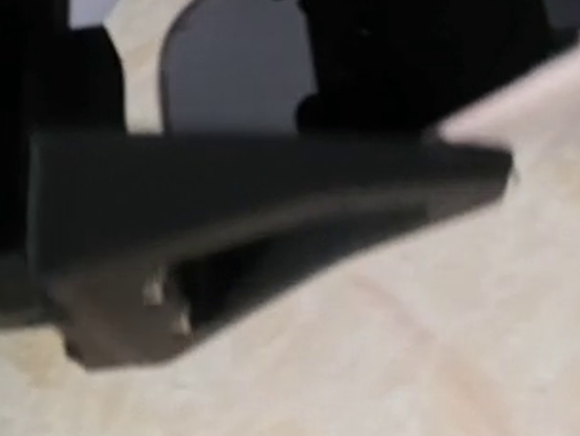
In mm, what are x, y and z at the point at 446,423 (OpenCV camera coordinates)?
(52, 69, 318)

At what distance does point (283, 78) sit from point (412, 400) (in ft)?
0.58

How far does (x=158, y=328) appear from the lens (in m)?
0.17

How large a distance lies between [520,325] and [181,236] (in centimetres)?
19.9

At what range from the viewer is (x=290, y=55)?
0.19 metres

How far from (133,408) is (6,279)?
0.31 m

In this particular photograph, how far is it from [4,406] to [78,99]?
0.44 metres

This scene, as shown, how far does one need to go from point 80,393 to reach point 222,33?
0.33m

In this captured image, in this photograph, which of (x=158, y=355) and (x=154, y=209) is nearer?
(x=154, y=209)

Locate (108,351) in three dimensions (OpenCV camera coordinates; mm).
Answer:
(-33, 24, 176)

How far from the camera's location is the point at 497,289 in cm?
32.9

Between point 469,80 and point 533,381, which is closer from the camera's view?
point 469,80

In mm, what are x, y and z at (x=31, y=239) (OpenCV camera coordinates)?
(-38, 3, 139)

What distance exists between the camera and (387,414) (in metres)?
0.34

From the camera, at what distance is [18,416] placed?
544 mm

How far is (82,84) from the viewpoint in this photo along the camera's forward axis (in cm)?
16.2

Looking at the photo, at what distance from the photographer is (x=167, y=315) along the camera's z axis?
0.17m

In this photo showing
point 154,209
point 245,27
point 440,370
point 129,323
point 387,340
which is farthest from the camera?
point 387,340

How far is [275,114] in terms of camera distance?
0.19 meters

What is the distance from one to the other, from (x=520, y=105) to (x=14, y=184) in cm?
8.2

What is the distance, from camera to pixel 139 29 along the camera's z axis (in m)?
0.67

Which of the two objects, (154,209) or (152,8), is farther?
(152,8)

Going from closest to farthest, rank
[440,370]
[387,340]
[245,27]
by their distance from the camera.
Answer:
[245,27], [440,370], [387,340]
